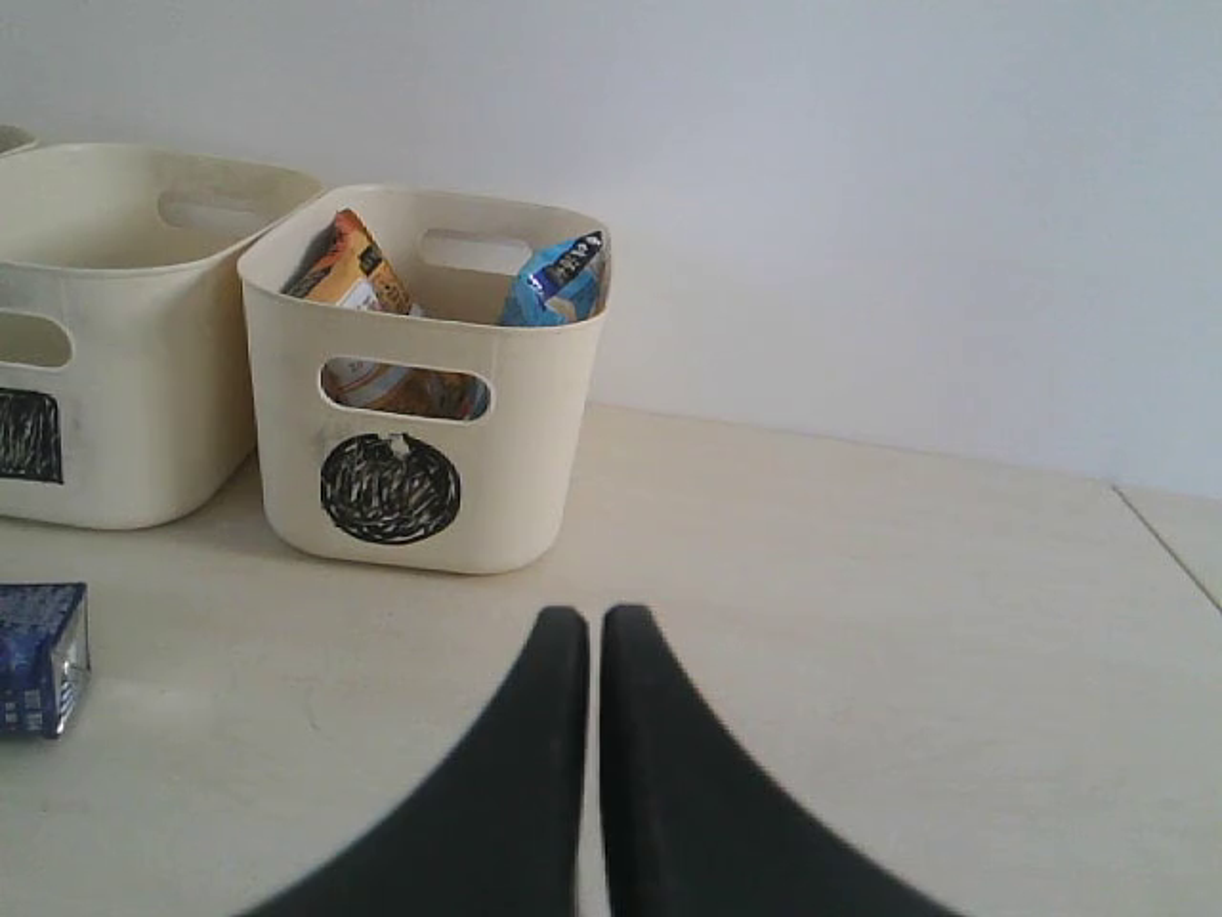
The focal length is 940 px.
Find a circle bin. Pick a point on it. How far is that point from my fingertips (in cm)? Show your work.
Where the fingertips would meet: at (603, 668), depth ≈ 12.0 cm
Circle bin: at (472, 491), depth ≈ 45.7 cm
Forward = object depth - fingertip depth = 45.7 - 12.0 = 33.7 cm
Right of the fingertips ≈ -6.5 cm
Down from the fingertips ≈ 0.4 cm
Straight-line distance = √(forward² + right² + down²) = √(33.7² + (-6.5)² + 0.4²) = 34.3 cm
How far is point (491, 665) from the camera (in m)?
0.429
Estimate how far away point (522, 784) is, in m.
0.076
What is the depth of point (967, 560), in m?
0.568
